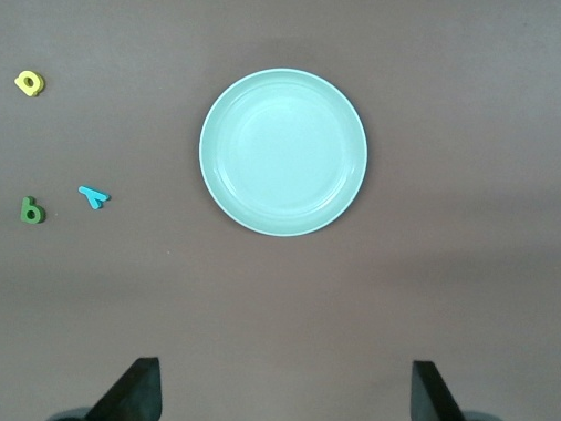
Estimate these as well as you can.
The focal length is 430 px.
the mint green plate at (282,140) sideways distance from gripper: 3 cm to the left
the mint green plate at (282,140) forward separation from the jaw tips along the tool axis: 38 cm
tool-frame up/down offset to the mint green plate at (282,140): 11 cm up
